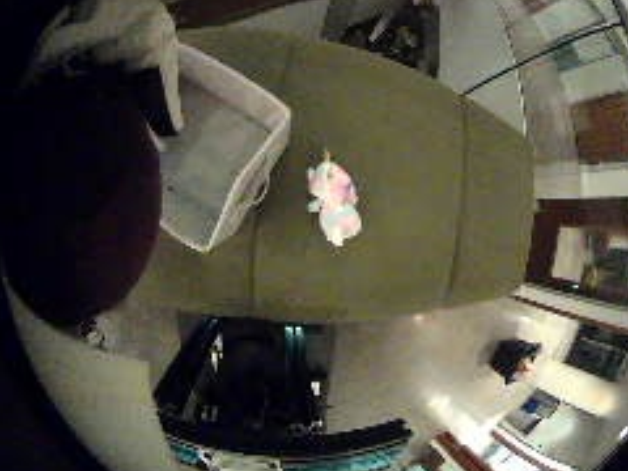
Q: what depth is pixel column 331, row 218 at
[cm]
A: 35.7 centimeters
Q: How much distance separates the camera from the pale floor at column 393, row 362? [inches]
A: 43.5 inches
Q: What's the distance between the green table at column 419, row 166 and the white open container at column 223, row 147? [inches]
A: 18.9 inches
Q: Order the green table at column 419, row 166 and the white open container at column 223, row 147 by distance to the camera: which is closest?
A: the white open container
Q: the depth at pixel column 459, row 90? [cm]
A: 182.4 centimeters
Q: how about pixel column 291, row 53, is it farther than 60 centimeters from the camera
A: no
